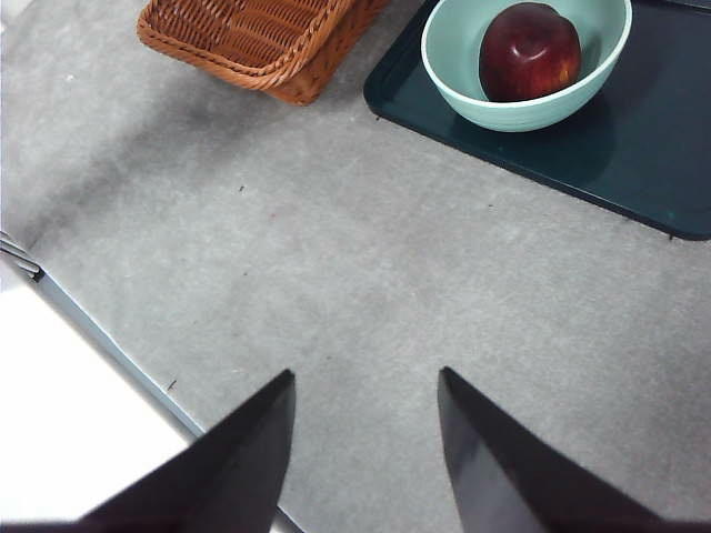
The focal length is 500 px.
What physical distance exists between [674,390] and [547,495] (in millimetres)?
228

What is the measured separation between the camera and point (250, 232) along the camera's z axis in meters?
0.382

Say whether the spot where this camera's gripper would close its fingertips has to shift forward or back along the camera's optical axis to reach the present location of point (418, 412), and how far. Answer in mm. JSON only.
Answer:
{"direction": "forward", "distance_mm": 167}

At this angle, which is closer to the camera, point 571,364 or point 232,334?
point 571,364

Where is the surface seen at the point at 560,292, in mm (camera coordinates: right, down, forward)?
(114, 16, 291)

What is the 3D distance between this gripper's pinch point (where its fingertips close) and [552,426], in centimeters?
18.2

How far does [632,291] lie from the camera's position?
0.916 ft

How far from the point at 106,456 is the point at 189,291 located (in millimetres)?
126

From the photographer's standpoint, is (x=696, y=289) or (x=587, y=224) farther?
(x=587, y=224)

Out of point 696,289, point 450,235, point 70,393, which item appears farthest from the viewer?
point 70,393

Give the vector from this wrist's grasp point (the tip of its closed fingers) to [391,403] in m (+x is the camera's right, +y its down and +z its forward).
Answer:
(0.015, 0.052, 0.173)

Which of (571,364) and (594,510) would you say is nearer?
(594,510)

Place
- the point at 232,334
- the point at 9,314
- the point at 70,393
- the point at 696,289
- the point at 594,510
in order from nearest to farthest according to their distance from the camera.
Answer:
the point at 594,510
the point at 696,289
the point at 232,334
the point at 70,393
the point at 9,314

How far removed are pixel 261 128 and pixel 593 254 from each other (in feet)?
0.911

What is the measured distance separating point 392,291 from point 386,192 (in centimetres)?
7.6

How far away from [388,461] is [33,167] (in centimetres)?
45.7

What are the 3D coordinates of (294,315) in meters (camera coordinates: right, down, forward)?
(-0.047, 0.035, 0.340)

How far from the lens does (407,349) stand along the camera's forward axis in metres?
0.306

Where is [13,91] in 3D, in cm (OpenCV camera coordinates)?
(-40.1, -19.9, 57.3)

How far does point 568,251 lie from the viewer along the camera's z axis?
11.79 inches

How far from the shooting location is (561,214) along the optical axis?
0.310 meters

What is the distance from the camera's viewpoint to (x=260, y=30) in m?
0.458

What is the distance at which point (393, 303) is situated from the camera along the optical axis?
0.321m

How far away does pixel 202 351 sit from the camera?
0.353m

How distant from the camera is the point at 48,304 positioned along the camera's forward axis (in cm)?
42.5

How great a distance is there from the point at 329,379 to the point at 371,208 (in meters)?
0.123

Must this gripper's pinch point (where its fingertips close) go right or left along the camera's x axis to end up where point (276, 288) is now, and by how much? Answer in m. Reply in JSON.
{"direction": "left", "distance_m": 0.063}
